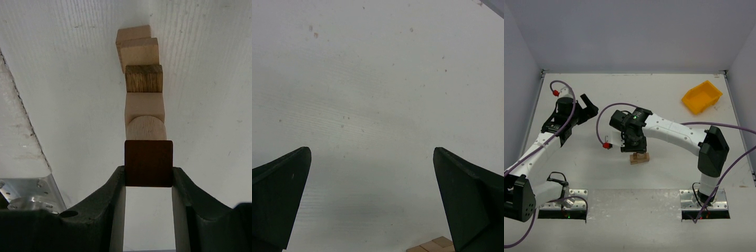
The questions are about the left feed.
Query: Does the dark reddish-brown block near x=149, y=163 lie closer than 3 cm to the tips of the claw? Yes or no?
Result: Yes
